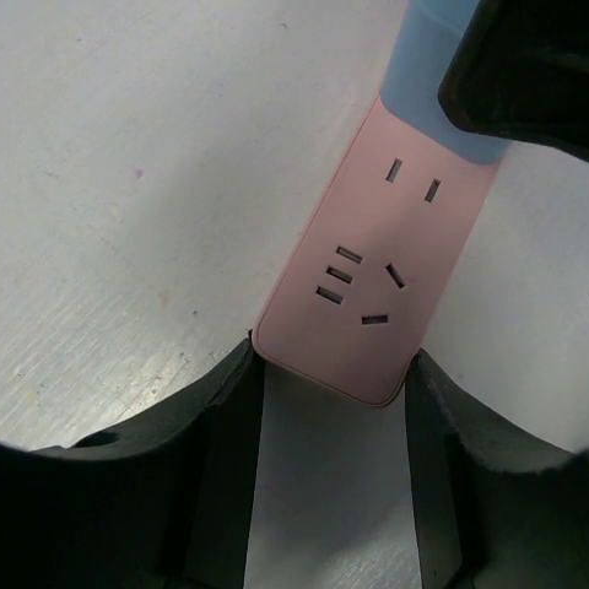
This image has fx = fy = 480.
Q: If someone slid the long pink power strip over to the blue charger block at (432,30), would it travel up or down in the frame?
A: up
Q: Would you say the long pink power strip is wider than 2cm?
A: yes
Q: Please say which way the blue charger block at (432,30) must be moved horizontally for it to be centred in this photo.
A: left
